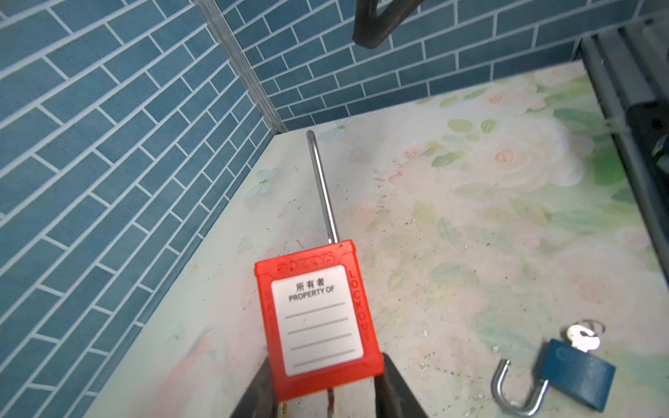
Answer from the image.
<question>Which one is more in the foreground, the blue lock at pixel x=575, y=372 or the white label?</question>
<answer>The white label.</answer>
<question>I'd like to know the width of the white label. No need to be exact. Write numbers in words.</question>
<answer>Three centimetres.</answer>
